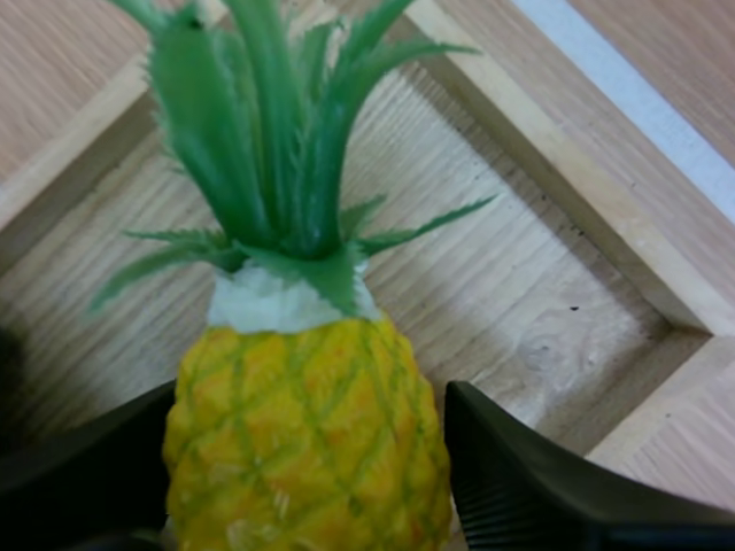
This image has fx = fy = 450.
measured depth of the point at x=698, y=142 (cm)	13
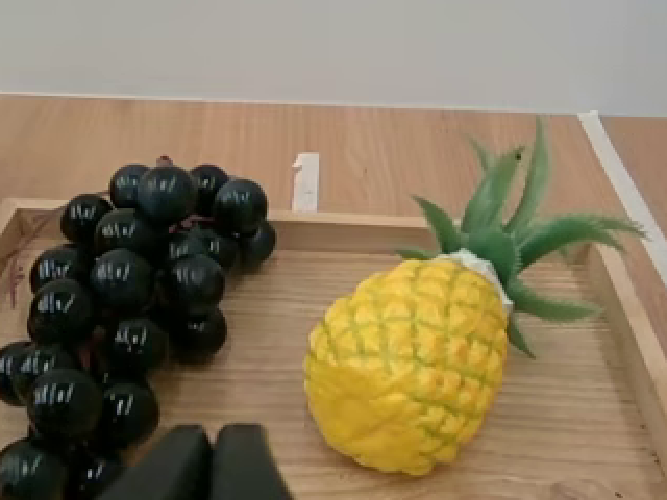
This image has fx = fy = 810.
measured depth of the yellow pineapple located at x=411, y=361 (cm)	22
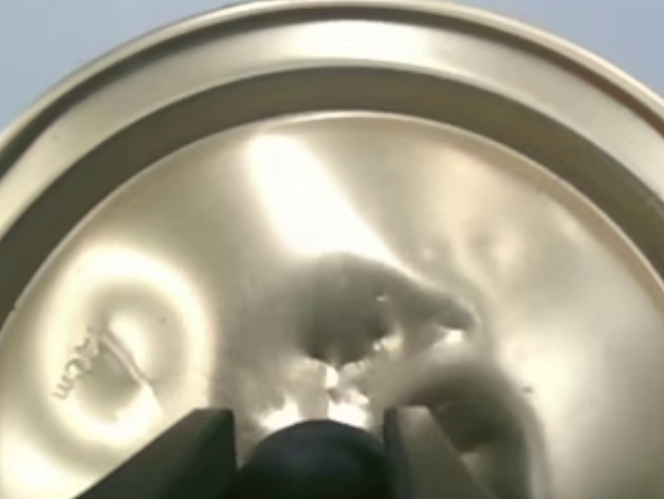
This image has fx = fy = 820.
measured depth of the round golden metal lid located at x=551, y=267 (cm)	15
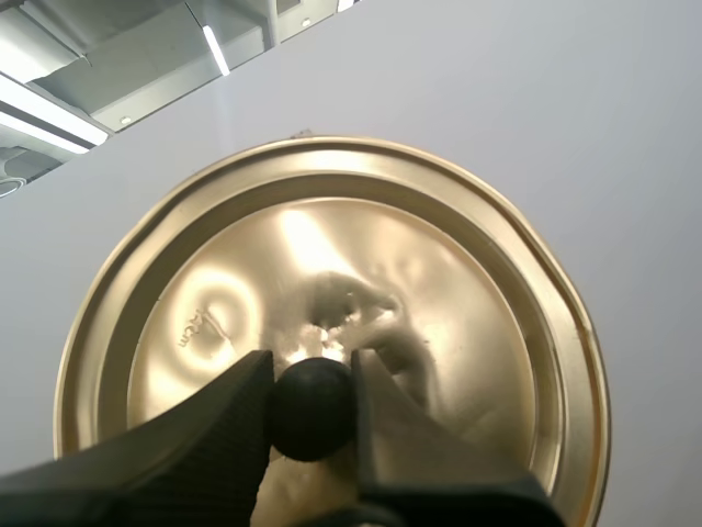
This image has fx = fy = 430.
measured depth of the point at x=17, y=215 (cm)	33
